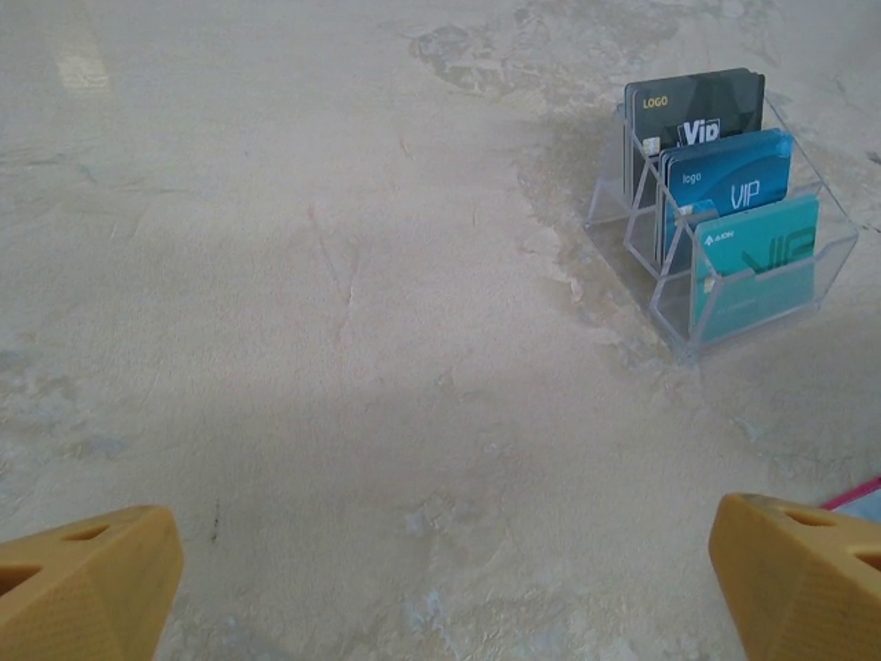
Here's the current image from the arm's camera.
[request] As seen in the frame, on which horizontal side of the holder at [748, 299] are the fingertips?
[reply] Left.
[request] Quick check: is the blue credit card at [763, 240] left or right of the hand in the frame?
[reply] Right.
